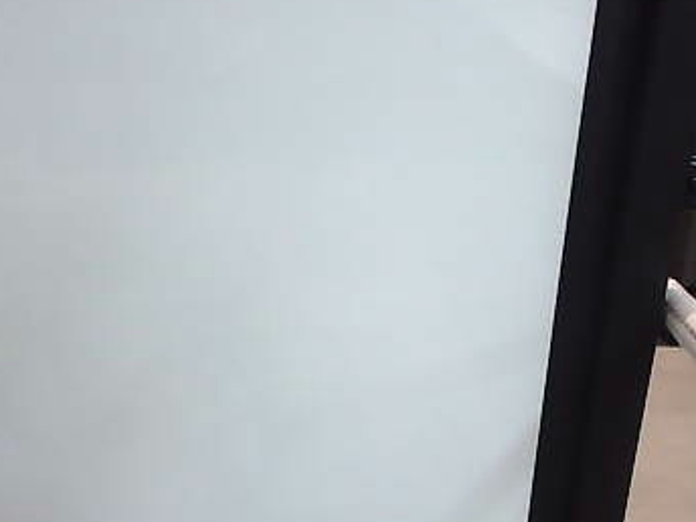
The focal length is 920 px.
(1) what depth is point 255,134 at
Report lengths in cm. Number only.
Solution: 32.5
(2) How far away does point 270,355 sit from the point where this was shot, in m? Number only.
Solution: 0.358
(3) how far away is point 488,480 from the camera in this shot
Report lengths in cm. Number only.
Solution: 38.1
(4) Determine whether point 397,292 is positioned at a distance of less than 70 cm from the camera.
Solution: yes
